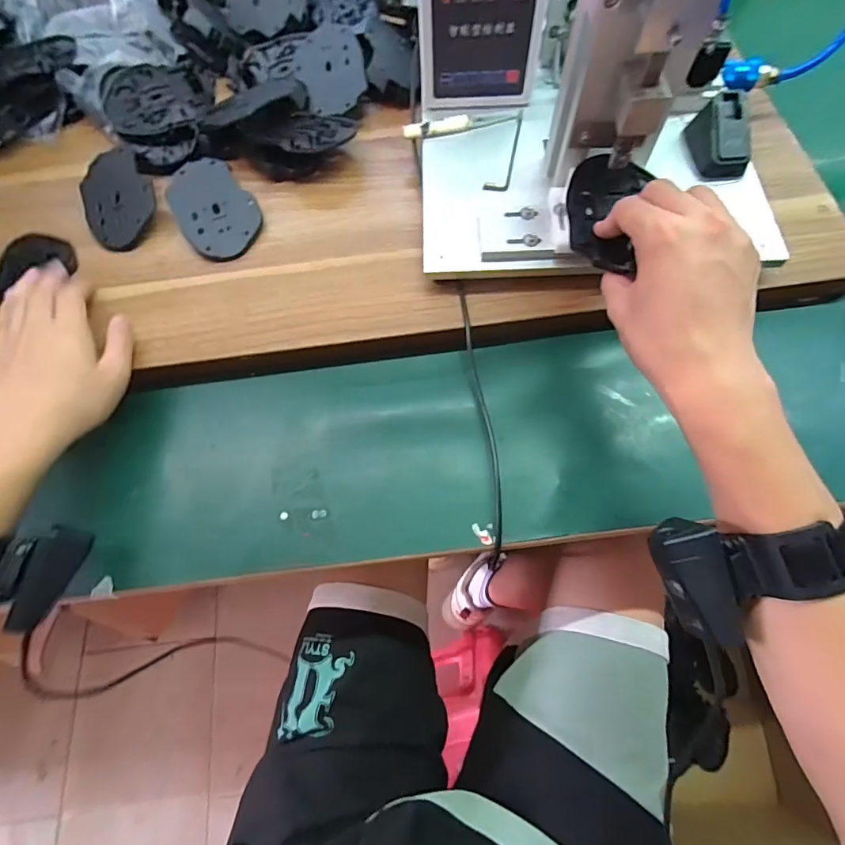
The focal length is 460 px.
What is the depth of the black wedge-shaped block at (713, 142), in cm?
41.1
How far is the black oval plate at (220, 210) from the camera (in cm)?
44.4
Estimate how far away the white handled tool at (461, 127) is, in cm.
44.7
